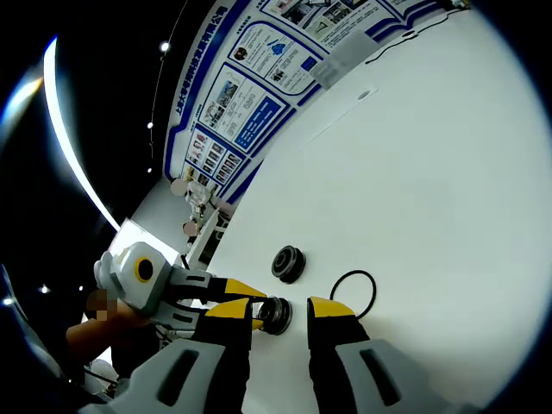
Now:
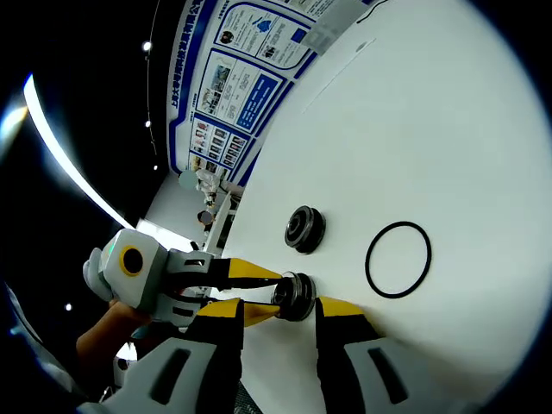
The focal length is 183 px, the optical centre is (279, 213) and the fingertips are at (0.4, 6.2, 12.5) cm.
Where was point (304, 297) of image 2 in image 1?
[283, 316]
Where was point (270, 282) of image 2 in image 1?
[257, 299]
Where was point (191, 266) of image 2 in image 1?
[192, 280]
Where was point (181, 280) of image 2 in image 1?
[182, 292]
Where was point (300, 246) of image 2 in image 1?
[283, 277]
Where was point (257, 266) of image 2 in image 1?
[248, 287]
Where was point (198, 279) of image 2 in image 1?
[198, 293]
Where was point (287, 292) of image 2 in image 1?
[270, 312]
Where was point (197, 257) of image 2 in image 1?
[198, 274]
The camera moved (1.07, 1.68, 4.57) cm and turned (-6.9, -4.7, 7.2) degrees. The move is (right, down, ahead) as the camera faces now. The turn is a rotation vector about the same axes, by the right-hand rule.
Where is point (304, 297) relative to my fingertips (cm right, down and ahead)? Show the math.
In image 1: (283, 316)
Lens distortion: too large to triangulate
Estimated depth: about 12.7 cm
Right of the camera: about 1.9 cm
Down from the camera: about 6.3 cm
From the fingertips = (right, down, depth) - fingertips = (1.9, 6.3, 12.7) - (0.4, 6.2, 12.5) = (1.5, 0.1, 0.2) cm
Between the fingers? yes
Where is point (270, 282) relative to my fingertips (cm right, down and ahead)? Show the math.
In image 1: (257, 299)
Lens distortion: small
With the camera's turn undone = (257, 299) rotated by (6.9, 4.7, -7.2) degrees = (282, 274)
Shift in x = 282 - 270 = 12 px
Pixels from centre = 282 - 279 = 3 px
Depth = (focal length * move right - pixels from centre * move ahead) / shift = (183 * 1.07 - 3 * 4.57) / 12 = (195.81 - 13.71) / 12 = 182.1 / 12 = 15.2 cm
Right of the camera: about -0.8 cm
Down from the camera: about 6.0 cm
From the fingertips = (right, down, depth) - fingertips = (-0.8, 6.0, 15.2) - (0.4, 6.2, 12.5) = (-1.2, -0.2, 2.7) cm
Between the fingers? no
